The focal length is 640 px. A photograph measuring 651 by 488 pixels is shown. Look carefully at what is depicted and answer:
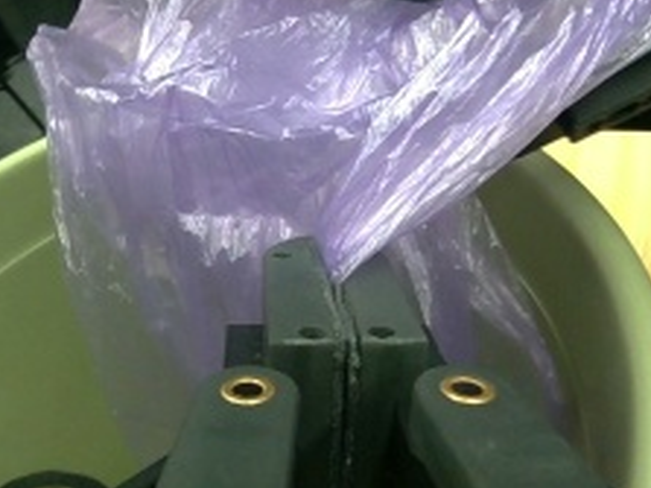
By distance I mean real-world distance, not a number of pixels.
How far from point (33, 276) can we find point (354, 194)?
151 millimetres

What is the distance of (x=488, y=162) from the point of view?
108 mm

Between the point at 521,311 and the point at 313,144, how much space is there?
0.06 m

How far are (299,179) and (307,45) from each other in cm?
3.5

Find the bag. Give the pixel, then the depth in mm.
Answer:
[293,94], 130 mm

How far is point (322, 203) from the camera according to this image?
0.386ft

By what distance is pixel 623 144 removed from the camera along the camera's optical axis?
446 mm

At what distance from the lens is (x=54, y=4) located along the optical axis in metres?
1.31

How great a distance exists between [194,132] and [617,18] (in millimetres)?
78

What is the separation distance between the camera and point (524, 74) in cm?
10.8

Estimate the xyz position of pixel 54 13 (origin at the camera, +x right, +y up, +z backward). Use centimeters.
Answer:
(-57.3, 48.6, -131.5)

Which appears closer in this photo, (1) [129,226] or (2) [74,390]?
(1) [129,226]

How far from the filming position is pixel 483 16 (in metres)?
0.12

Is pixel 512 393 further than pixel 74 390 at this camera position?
No

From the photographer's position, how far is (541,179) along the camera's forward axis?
0.14 metres

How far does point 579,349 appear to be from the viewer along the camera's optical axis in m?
0.13

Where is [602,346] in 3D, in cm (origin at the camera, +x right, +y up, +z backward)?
(5.2, -1.9, -12.3)
